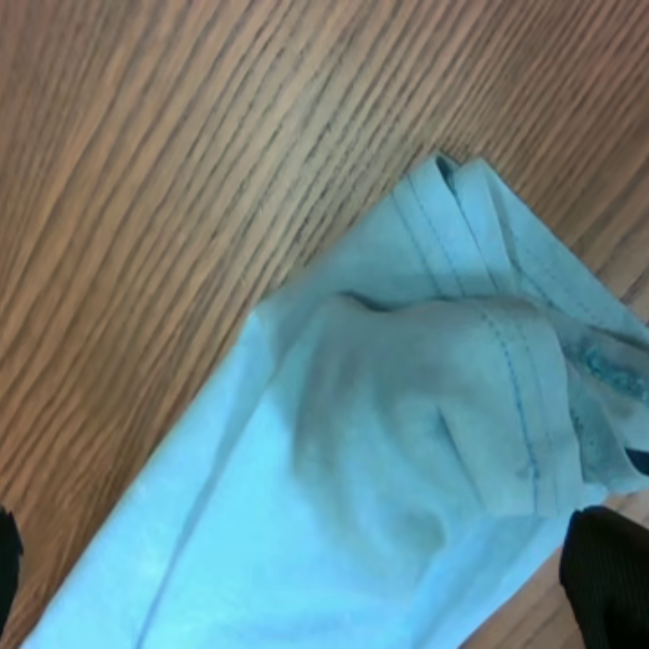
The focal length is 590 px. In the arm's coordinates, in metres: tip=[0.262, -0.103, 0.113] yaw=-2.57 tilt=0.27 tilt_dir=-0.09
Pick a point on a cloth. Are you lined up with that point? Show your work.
Cloth: at (446, 395)
Spot straight below the gripper: (351, 372)
Gap right in the image ~ 0.027 m
Gap up in the image ~ -0.002 m
Image right, in the arm's axes = (cos(yaw), sin(yaw)) = (cos(-2.57), sin(-2.57)) = (-0.841, -0.541)
Image up, in the arm's axes = (-sin(yaw), cos(yaw)) = (0.541, -0.841)
Move = gap right * image right + gap up * image up = 0.027 * (-0.841, -0.541) + (-0.002) * (0.541, -0.841) = (-0.024, -0.013) m
Target = tip + move = (0.262, -0.103) + (-0.024, -0.013) = (0.238, -0.116) m
Distance to move = sqrt((-0.024)**2 + (-0.013)**2) = 0.027 m
Lined up (within 0.02 m)? 0.027 >= 0.02, so no
